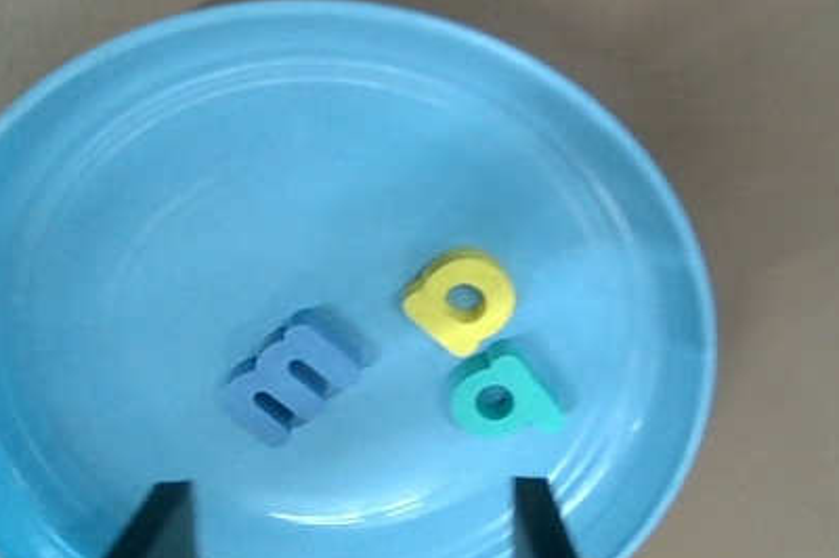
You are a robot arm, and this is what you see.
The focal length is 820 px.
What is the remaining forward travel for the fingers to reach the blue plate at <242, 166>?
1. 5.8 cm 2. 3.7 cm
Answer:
2
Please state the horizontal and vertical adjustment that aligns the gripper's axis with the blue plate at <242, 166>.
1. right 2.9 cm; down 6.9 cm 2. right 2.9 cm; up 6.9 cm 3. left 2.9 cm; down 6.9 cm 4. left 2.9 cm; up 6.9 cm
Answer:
4
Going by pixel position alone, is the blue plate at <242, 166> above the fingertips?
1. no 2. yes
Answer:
2
